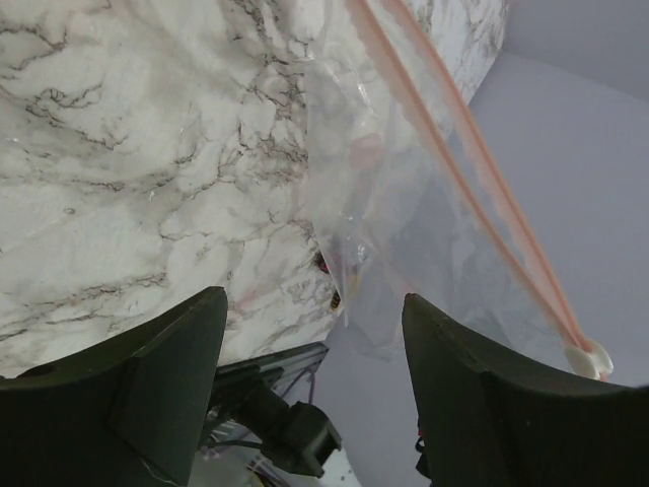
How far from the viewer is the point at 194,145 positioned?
0.264 meters

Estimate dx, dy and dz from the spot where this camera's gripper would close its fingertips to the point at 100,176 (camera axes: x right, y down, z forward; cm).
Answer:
(-12.0, -5.9, 7.0)

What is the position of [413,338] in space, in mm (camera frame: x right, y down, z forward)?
(26, 27, 119)

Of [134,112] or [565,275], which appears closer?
[134,112]

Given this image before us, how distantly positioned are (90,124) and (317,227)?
12.87 inches

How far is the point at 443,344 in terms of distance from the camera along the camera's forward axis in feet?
0.297

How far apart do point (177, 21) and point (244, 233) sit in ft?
0.644

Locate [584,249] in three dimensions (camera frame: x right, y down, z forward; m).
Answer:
(0.489, 0.001, 0.747)

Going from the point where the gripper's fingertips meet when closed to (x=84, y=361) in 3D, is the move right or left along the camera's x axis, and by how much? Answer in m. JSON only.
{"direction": "left", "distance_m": 0.041}

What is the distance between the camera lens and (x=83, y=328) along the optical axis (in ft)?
0.878

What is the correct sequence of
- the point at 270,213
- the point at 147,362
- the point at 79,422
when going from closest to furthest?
the point at 79,422
the point at 147,362
the point at 270,213

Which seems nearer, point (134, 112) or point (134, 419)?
point (134, 419)

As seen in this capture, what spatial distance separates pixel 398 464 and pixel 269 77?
788mm

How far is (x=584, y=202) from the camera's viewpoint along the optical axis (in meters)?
0.756

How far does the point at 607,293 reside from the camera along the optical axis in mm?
727

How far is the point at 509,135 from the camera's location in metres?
0.814

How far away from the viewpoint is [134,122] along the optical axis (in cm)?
21.9

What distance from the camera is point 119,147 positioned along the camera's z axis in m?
0.219

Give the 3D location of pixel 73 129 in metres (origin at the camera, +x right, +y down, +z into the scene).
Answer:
(-0.125, -0.059, 0.194)

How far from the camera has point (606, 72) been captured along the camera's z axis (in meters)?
0.730

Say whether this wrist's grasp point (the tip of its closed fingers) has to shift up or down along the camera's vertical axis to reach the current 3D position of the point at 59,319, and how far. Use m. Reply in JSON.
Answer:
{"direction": "down", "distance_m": 0.026}

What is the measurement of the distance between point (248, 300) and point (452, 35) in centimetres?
45.1

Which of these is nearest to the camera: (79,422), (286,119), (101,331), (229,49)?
(79,422)

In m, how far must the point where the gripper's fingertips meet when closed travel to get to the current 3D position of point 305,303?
0.480

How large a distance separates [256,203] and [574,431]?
334mm

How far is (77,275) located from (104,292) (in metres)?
0.029
